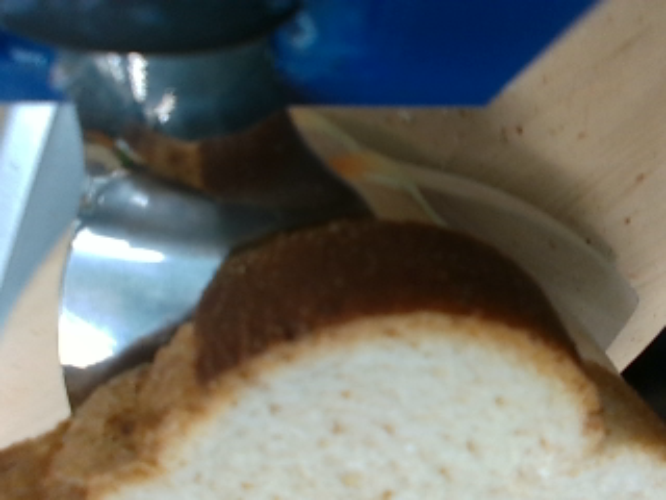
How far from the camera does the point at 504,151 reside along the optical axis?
13.9 cm

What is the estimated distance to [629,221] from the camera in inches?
6.00

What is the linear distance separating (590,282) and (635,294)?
1.7 cm

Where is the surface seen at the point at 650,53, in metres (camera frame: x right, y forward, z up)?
(0.065, 0.135, 0.041)

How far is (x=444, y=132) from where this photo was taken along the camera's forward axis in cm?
13.5

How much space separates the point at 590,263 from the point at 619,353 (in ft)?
0.107

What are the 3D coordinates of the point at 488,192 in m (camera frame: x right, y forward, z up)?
(0.032, 0.140, 0.012)

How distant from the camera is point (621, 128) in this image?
0.142 meters

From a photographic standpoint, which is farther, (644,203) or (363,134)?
(644,203)

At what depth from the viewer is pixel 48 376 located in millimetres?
147

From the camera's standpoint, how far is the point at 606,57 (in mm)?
134

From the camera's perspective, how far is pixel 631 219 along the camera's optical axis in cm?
15.2

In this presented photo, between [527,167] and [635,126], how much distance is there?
2.5 centimetres

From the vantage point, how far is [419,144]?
13.5 centimetres

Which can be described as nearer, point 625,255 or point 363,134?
point 363,134

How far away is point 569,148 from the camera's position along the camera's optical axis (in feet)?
0.465

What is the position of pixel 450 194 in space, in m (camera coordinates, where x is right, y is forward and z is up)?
(0.022, 0.131, 0.011)

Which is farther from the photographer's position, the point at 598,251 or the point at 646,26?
the point at 598,251

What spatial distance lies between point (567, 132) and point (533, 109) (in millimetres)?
10

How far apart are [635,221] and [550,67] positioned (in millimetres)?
46

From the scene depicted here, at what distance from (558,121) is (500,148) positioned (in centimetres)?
1.4
